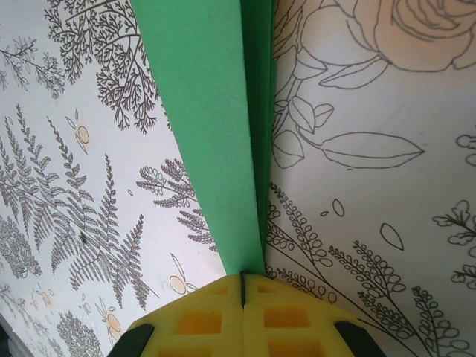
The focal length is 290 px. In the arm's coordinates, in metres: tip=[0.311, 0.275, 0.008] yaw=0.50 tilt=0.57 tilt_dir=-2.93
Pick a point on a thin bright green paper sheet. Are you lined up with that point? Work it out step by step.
Thin bright green paper sheet: pixel (192, 39)
Going straight down, the gripper lands at: (246, 286)
Gap right in the picture: about -0.012 m
Gap up in the picture: about 0.075 m
Picture right, in the arm's axes = (cos(yaw), sin(yaw)) = (cos(0.50), sin(0.50)) = (0.878, 0.479)
Picture up, in the arm's axes = (-sin(yaw), cos(yaw)) = (-0.479, 0.878)
Move = gap right * picture right + gap up * picture up = -0.012 * (0.878, 0.479) + 0.075 * (-0.479, 0.878) = (-0.046, 0.060) m
Target = tip + move = (0.311, 0.275) + (-0.046, 0.060) = (0.265, 0.335) m
Distance to move = sqrt((-0.046)^2 + 0.060^2) = 0.076 m
Lined up (within 0.02 m)? 0.076 >= 0.02, so no
